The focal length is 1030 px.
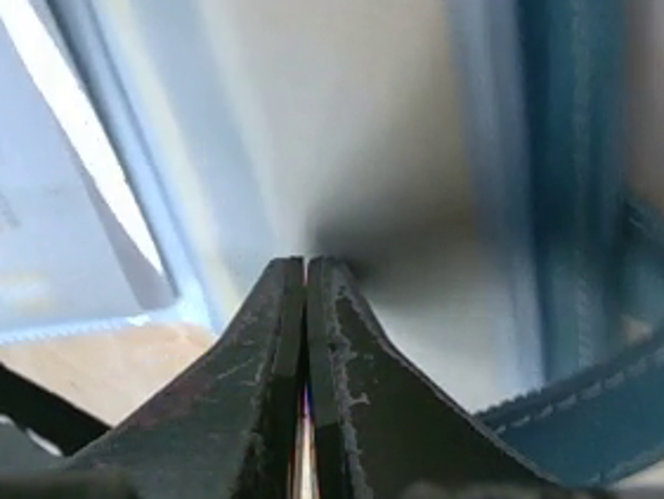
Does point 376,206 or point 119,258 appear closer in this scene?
point 376,206

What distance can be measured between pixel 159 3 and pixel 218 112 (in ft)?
0.06

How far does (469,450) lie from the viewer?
8.3 cm

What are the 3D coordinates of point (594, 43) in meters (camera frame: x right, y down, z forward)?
(0.027, -0.021, 0.104)

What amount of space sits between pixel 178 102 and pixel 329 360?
59mm

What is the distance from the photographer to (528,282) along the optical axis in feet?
0.44

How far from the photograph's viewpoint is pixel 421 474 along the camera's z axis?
0.08 meters

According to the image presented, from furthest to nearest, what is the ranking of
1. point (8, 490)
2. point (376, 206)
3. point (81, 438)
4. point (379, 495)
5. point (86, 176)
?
1. point (81, 438)
2. point (86, 176)
3. point (376, 206)
4. point (379, 495)
5. point (8, 490)

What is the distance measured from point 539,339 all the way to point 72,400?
0.595ft

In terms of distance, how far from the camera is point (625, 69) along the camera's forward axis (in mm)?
107

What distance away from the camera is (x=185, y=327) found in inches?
8.52

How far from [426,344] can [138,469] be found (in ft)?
0.28

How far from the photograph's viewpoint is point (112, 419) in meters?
0.28

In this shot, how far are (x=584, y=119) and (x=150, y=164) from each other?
76 millimetres

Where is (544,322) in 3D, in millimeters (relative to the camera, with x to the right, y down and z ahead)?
(28, 9, 138)

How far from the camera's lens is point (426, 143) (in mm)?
127

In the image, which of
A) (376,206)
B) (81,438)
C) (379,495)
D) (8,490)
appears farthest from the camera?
(81,438)

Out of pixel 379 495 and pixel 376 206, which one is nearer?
pixel 379 495

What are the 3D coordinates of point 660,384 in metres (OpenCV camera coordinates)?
(0.037, 0.015, 0.116)

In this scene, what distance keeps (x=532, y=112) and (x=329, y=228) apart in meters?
0.04

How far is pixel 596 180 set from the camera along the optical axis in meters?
0.12

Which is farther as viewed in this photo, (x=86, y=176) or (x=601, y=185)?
(x=86, y=176)

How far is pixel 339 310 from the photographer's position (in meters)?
0.12
